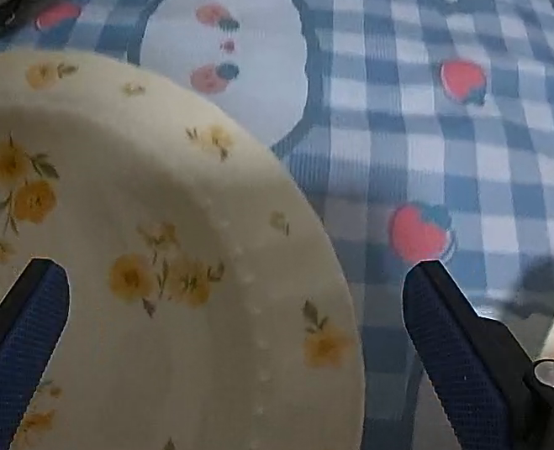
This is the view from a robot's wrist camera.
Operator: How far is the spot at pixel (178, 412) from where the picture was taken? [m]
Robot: 0.131 m
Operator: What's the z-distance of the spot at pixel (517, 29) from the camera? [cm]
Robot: 22.8 cm
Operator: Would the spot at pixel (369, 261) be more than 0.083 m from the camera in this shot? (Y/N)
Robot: Y
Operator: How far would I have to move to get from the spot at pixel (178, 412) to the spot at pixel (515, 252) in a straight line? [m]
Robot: 0.124 m
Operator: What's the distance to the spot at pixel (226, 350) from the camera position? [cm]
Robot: 13.0 cm
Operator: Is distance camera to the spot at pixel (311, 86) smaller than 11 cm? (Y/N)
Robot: N
